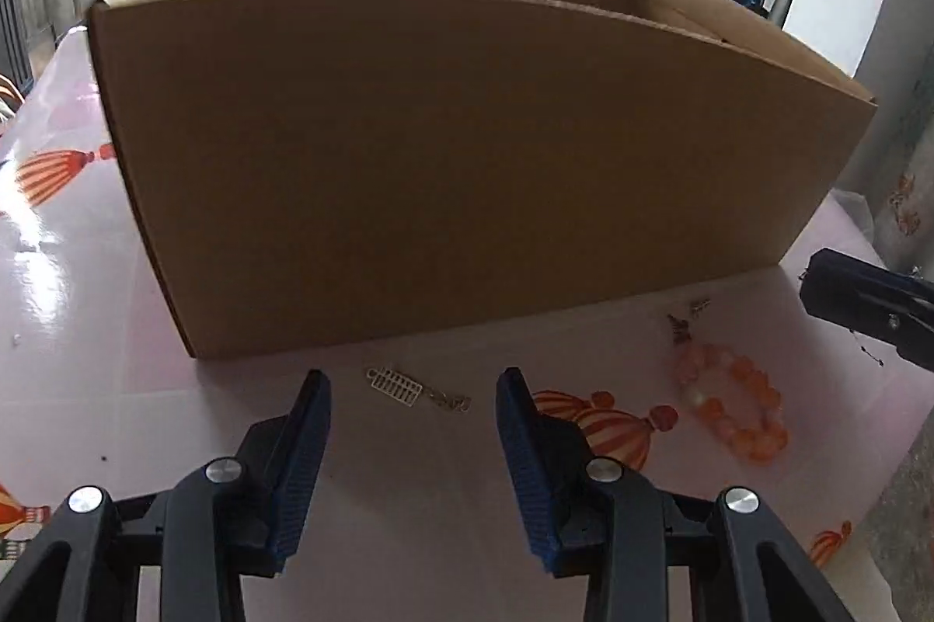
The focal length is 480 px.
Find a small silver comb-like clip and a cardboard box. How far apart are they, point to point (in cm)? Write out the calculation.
Small silver comb-like clip: pixel (392, 382), depth ~ 15.0 cm
Cardboard box: pixel (371, 130), depth ~ 9.9 cm
Gap across the image ~ 6.6 cm
Depth gap = 15.0 - 9.9 = 5.1 cm
Total distance = sqrt(gap across the image**2 + depth gap**2) = sqrt(6.6**2 + 5.1**2) = 8.3 cm
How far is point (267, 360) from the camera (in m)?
0.150
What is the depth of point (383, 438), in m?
0.136
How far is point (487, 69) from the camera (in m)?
0.093
